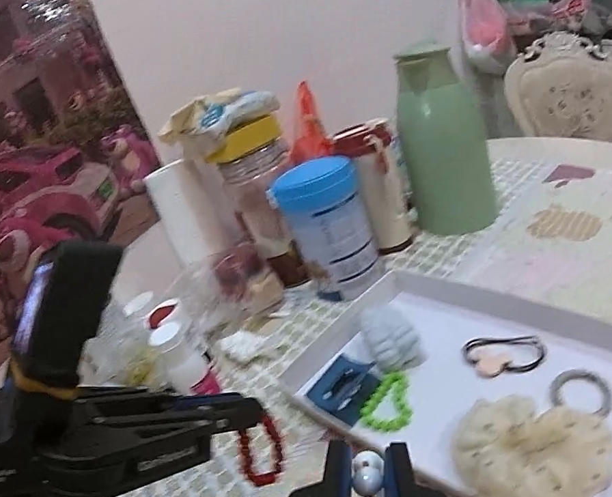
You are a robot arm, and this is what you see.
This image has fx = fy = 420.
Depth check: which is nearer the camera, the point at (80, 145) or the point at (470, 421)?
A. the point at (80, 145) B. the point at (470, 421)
B
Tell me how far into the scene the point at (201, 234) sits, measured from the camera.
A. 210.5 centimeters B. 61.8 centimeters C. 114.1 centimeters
B
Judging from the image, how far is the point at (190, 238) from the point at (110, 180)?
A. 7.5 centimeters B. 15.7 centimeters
B
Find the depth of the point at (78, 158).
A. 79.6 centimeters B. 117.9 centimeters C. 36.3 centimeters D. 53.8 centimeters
D
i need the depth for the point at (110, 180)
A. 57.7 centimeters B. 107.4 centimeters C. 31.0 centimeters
A
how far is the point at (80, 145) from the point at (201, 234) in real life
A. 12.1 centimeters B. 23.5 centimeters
B
